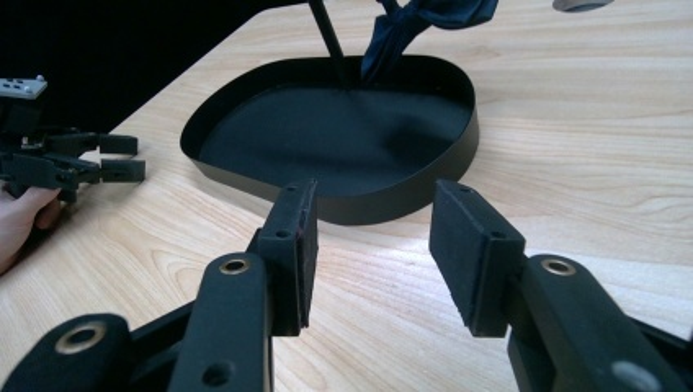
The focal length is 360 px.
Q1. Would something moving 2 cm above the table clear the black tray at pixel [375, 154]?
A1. No

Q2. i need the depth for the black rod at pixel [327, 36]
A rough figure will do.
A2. 30 cm

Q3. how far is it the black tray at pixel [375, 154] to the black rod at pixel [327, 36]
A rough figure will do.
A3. 12 cm

